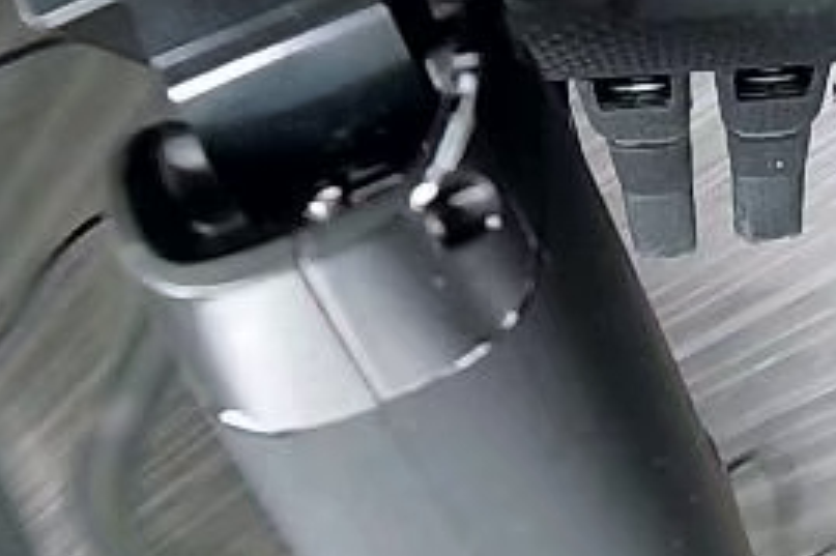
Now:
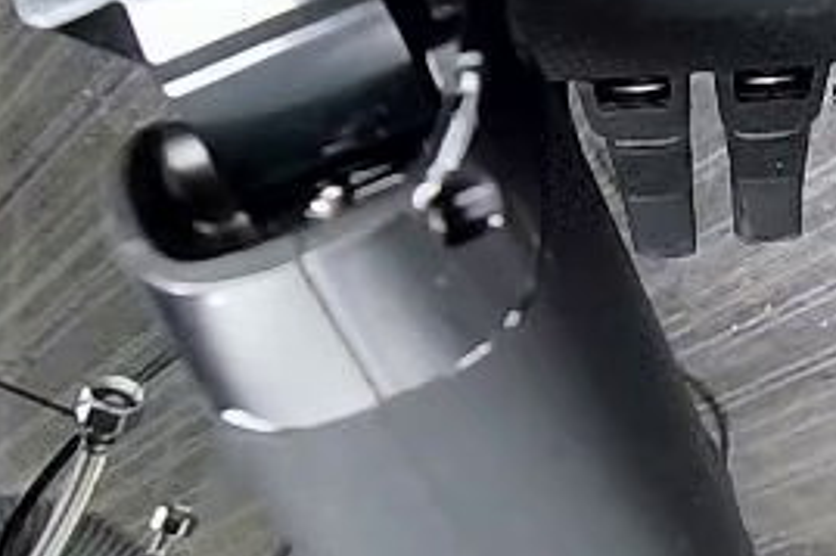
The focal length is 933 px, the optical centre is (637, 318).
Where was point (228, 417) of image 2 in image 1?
on the gripper
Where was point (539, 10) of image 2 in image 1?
on the gripper
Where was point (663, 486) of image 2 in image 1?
on the gripper
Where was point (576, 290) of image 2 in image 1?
on the gripper
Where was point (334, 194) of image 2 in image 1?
on the gripper
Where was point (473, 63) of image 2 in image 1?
on the gripper
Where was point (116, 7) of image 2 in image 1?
on the gripper
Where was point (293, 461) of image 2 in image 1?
on the gripper
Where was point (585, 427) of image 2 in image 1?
on the gripper
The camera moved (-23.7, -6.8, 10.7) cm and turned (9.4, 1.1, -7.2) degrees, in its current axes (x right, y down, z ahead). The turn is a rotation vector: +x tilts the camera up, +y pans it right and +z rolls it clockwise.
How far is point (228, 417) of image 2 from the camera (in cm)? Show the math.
Same point in image 1: it moves with the camera, so can't triangulate
Depth ≈ 7.4 cm
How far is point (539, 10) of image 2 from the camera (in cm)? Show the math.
Same point in image 1: it moves with the camera, so can't triangulate
Depth ≈ 6.9 cm
